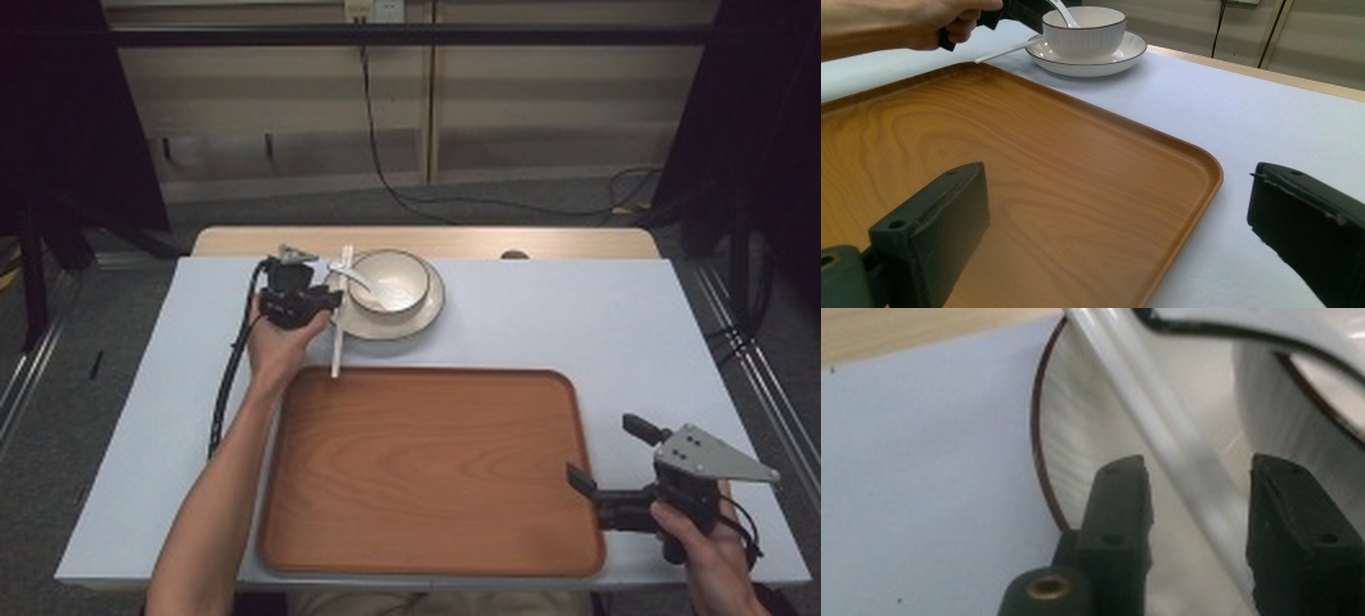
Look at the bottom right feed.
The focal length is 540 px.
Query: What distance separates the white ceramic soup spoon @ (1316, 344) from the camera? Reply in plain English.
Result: 9.6 centimeters from the camera.
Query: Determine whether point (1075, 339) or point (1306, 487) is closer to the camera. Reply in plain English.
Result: Point (1306, 487) is closer to the camera.
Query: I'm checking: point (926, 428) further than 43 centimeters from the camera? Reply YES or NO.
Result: NO
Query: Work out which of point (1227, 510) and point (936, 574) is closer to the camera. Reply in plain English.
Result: Point (1227, 510), it seems.
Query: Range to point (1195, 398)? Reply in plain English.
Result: 18.0 centimeters or so.
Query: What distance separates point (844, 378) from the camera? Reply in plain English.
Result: Somewhere near 19.4 centimeters.
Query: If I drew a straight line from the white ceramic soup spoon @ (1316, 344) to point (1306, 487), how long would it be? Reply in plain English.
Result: Estimated: 2.9 centimeters.
